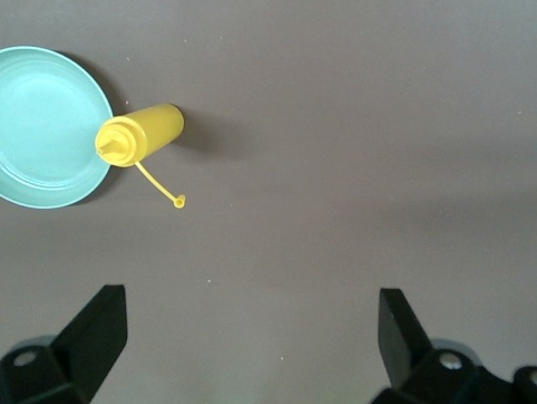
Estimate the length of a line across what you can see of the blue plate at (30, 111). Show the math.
Physical span: about 19.7 cm
Edges: (26, 206), (37, 48)
Span in the image = sqrt((37 - 26)^2 + (206 - 48)^2) = 158 px
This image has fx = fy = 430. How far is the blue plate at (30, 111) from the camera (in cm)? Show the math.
Depth = focal length * physical span / span in the image = 430 * 19.7 / 158 = 53.6 cm
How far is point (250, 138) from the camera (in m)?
0.531
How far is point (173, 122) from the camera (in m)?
0.487
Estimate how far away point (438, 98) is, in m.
0.515
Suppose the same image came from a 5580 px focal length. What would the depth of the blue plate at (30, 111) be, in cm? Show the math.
Depth = focal length * physical span / span in the image = 5580 * 19.7 / 158 = 695.7 cm
